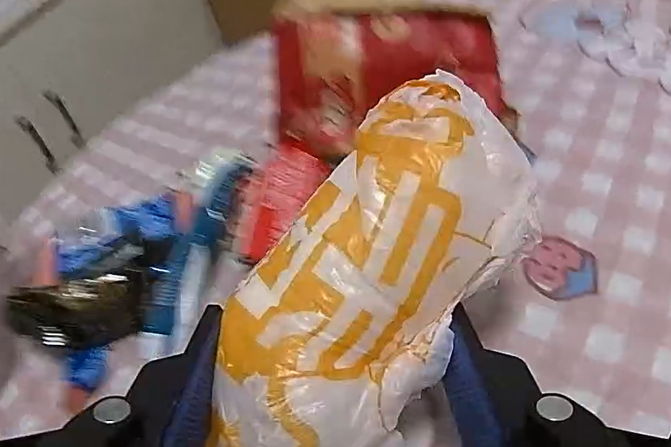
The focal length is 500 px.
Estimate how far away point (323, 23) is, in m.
0.23
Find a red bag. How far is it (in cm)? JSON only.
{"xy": [346, 45], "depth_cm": 22.7}
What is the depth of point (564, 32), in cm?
28.8
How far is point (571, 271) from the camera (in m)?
0.16
